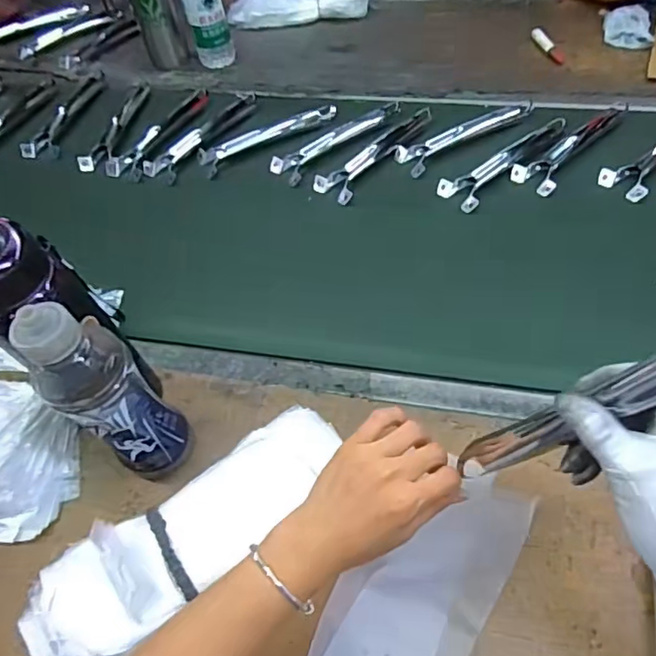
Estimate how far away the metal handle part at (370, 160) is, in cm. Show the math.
Edges: (315, 192), (431, 115)
True span ≈ 19.5 cm
Span in pixels = √((431 - 315)² + (192 - 115)²) = 139 px
Focal length ≈ 550 px
Depth = focal length × true span / span in pixels = 550 × 19.5 / 139 = 77.2 cm
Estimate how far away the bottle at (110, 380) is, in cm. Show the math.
Edges: (13, 317), (186, 455)
True span ≈ 18.5 cm
Span in pixels = √((186 - 13)² + (455 - 317)²) = 221 px
Depth = focal length × true span / span in pixels = 550 × 18.5 / 221 = 46.0 cm
